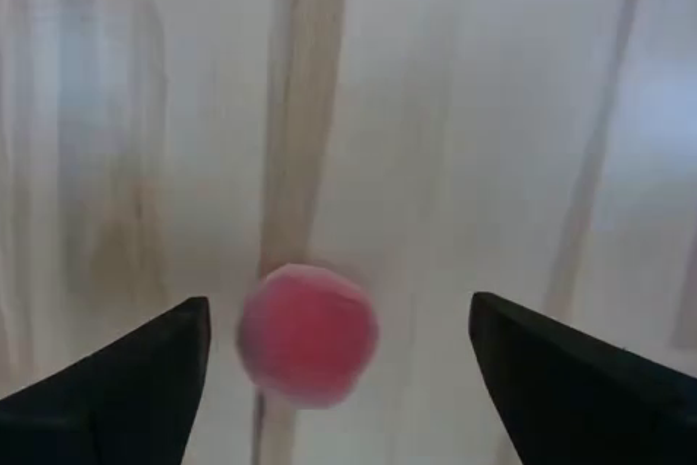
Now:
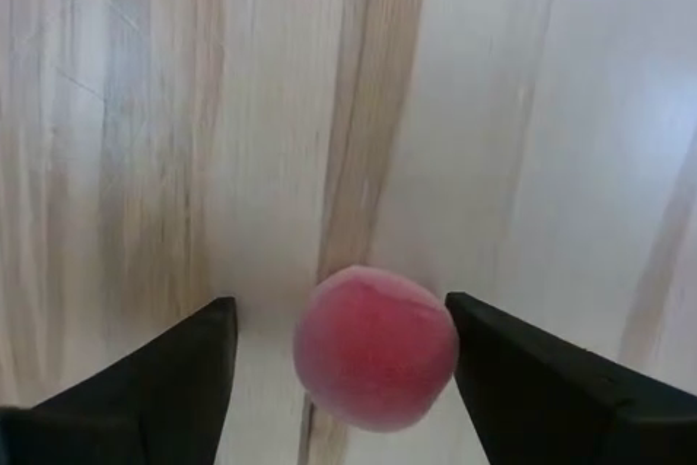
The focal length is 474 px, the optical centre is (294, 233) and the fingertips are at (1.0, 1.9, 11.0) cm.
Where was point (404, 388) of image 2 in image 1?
[334, 370]
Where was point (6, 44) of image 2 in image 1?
out of view
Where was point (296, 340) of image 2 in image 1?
[240, 331]
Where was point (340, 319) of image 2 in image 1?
[279, 311]
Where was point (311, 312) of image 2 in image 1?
[253, 306]
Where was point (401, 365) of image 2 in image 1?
[330, 350]
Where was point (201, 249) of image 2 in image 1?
[155, 251]
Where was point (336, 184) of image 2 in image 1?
[273, 189]
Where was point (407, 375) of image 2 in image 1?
[335, 358]
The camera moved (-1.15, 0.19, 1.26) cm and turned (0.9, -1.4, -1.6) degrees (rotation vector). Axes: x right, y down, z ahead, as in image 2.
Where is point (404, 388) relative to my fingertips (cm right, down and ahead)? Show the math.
Match in image 1: (334, 370)
Lens distortion: small
Corrected for the turn = (334, 370) rotated by (-0.9, 1.4, 1.6) degrees = (342, 380)
Disparity in x = 342 − 404 = -62 px
Pixels from centre = 342 − 294 = 48 px
Depth = (focal length × move right − pixels from centre × move ahead) / disparity = (474 × (-1.15) − 48 × 1.26) / (-62) = (-545.1 − 60.48) / (-62) = -605.58 / (-62) = 9.8 cm
Right of the camera = (x − centre x) × depth / focal length = (404 − 294) × 9.8 / 474 = 2.3 cm
Down from the camera = (y − centre y) × depth / focal length = (388 − 233) × 9.8 / 474 = 3.2 cm
From the fingertips = (right, down, depth) − fingertips = (2.3, 3.2, 9.8) − (1.0, 1.9, 11.0) = (1.3, 1.3, -1.2) cm
Is that point where the fingertips would close? yes
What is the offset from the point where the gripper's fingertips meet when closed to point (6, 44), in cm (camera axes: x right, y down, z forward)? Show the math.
Match in image 1: out of view, so can't triangulate
Depth by eye ≈ 9.5 cm
Right of the camera = (x − centre x) × depth / focal length = (6 − 294) × 9.5 / 474 = -5.8 cm
Down from the camera = (y − centre y) × depth / focal length = (44 − 233) × 9.5 / 474 = -3.8 cm
From the fingertips = (right, down, depth) − fingertips = (-5.8, -3.8, 9.5) − (1.0, 1.9, 11.0) = (-6.8, -5.7, -1.5) cm
Is that point where the fingertips would close? no
